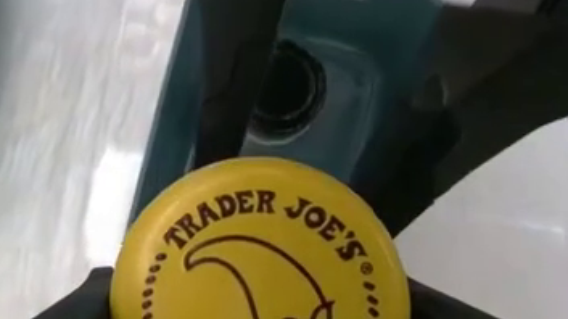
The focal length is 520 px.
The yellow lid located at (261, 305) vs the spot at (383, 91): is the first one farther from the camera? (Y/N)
N

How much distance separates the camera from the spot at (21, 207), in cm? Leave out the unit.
32.4

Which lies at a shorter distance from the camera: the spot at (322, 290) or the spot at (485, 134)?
spot at (322, 290)

